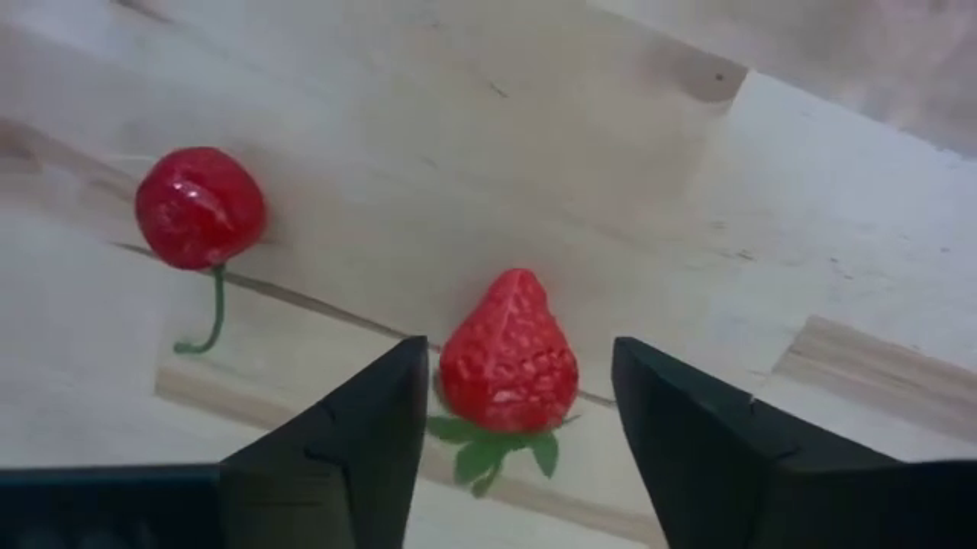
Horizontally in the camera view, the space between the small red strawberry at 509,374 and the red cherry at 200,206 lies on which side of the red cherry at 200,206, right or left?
Right.

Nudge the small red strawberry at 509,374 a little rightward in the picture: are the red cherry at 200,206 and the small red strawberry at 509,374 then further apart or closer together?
Further apart.

